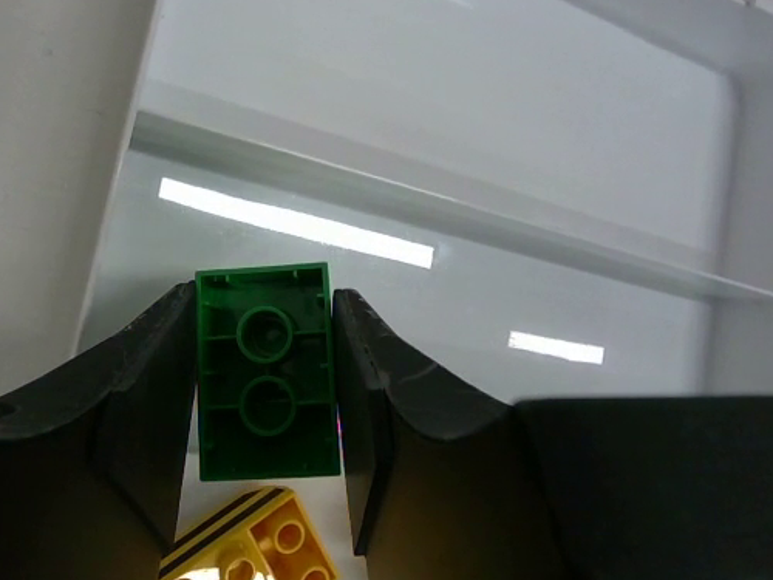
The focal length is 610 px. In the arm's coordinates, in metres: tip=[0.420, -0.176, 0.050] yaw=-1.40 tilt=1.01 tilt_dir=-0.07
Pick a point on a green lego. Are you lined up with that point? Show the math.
Green lego: pixel (266, 373)
Spot straight below the gripper: (276, 300)
Offset right in the picture ~ -0.006 m
Offset up in the picture ~ -0.016 m
Picture right, in the arm's axes = (cos(yaw), sin(yaw)) = (cos(-1.40), sin(-1.40)) = (0.170, -0.985)
Picture up, in the arm's axes = (-sin(yaw), cos(yaw)) = (0.985, 0.170)
Move = offset right * picture right + offset up * picture up = -0.006 * (0.170, -0.985) + (-0.016) * (0.985, 0.170) = (-0.017, 0.003) m
Goal = tip + move = (0.420, -0.176) + (-0.017, 0.003) = (0.403, -0.173) m
Distance to move = sqrt((-0.017)**2 + 0.003**2) = 0.017 m
Lined up (within 0.02 m)? 0.017 < 0.02, so yes
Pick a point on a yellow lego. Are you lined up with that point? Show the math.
Yellow lego: pixel (260, 559)
Spot straight below the gripper: (276, 300)
Offset right in the picture ~ 0.002 m
Offset up in the picture ~ -0.071 m
Picture right, in the arm's axes = (cos(yaw), sin(yaw)) = (cos(-1.40), sin(-1.40)) = (0.170, -0.985)
Picture up, in the arm's axes = (-sin(yaw), cos(yaw)) = (0.985, 0.170)
Move = offset right * picture right + offset up * picture up = 0.002 * (0.170, -0.985) + (-0.071) * (0.985, 0.170) = (-0.070, -0.014) m
Goal = tip + move = (0.420, -0.176) + (-0.070, -0.014) = (0.350, -0.190) m
Distance to move = sqrt((-0.070)**2 + (-0.014)**2) = 0.071 m
Lined up (within 0.02 m)? 0.071 >= 0.02, so no
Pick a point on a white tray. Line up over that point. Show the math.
White tray: pixel (422, 189)
Spot straight below the gripper: (276, 300)
Offset right in the picture ~ 0.065 m
Offset up in the picture ~ 0.036 m
Picture right, in the arm's axes = (cos(yaw), sin(yaw)) = (cos(-1.40), sin(-1.40)) = (0.170, -0.985)
Picture up, in the arm's axes = (-sin(yaw), cos(yaw)) = (0.985, 0.170)
Move = offset right * picture right + offset up * picture up = 0.065 * (0.170, -0.985) + 0.036 * (0.985, 0.170) = (0.047, -0.058) m
Goal = tip + move = (0.420, -0.176) + (0.047, -0.058) = (0.467, -0.234) m
Distance to move = sqrt(0.047**2 + (-0.058)**2) = 0.075 m
Lined up already (within 0.02 m)? 0.075 >= 0.02, so no
